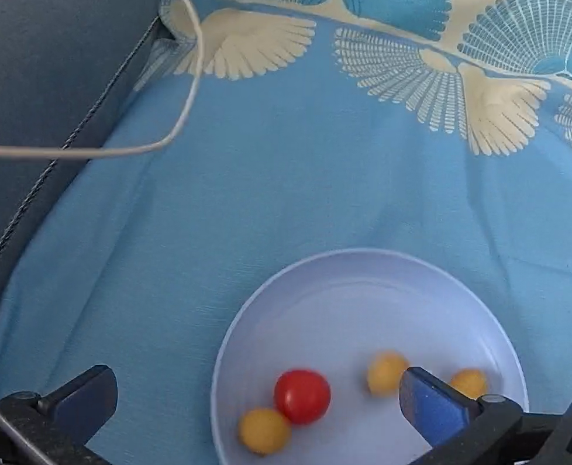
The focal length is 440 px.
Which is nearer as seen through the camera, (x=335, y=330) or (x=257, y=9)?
(x=335, y=330)

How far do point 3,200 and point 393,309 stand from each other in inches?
9.75

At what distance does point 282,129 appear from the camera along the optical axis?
0.36 m

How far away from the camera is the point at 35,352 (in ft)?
0.71

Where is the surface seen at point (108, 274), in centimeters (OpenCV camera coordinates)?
(-11.2, 2.5, 25.8)

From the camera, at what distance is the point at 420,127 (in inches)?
14.89

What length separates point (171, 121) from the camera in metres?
0.34

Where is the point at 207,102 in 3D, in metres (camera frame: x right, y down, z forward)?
(-0.067, -0.114, 0.364)

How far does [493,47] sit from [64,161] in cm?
46.5

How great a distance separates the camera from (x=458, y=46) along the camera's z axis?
0.45m

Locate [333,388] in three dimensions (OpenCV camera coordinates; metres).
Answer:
(0.027, 0.087, 0.234)

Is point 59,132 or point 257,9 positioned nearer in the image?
point 59,132

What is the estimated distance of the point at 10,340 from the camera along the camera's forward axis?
0.712 ft

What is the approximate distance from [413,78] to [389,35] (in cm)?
7.3

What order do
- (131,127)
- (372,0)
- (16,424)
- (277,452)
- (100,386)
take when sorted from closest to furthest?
(16,424)
(100,386)
(277,452)
(131,127)
(372,0)

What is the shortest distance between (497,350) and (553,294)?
103 mm

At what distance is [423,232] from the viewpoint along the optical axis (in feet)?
1.03

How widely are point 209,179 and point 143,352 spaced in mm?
137

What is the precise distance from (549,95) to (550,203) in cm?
14.7

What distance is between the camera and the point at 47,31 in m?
0.23

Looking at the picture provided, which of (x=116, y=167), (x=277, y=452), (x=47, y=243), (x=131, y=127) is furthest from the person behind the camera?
(x=131, y=127)

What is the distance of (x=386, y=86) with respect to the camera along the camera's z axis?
41.1cm

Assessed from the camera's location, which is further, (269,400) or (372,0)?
(372,0)
